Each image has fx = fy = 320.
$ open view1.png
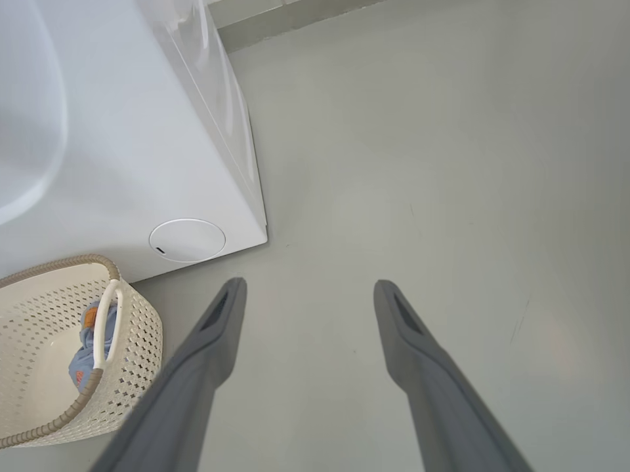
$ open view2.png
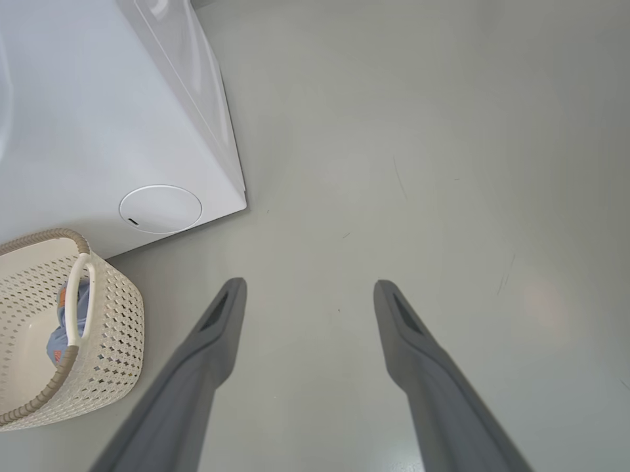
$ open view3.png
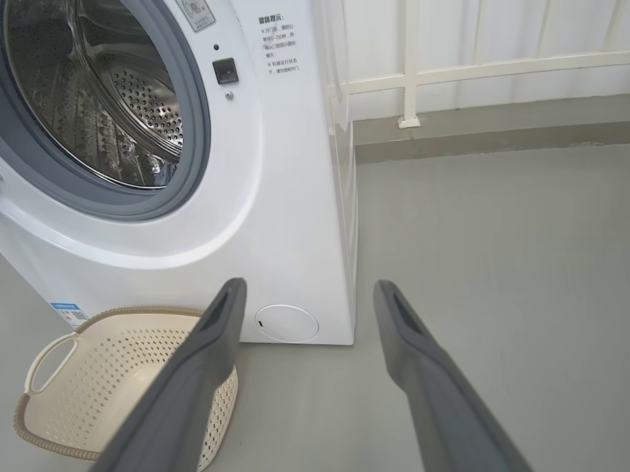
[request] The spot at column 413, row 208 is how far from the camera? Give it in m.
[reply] Approx. 0.867 m
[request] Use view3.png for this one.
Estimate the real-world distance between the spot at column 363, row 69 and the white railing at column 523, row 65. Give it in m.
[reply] Approx. 0.460 m
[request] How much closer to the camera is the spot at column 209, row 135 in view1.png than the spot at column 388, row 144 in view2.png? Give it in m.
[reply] 0.164 m
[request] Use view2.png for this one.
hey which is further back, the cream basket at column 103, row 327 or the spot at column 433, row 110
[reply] The spot at column 433, row 110
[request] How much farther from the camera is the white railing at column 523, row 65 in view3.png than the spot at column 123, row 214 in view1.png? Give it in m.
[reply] 0.562 m
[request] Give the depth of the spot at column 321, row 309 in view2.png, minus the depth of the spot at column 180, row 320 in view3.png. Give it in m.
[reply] -0.113 m
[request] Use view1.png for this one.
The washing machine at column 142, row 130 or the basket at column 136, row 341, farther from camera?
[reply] The basket
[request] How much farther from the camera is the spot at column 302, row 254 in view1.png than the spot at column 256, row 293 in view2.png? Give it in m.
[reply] 0.068 m
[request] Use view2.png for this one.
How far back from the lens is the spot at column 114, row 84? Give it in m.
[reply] Approx. 0.278 m
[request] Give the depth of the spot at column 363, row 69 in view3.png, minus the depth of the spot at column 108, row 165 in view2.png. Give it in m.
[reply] 0.704 m
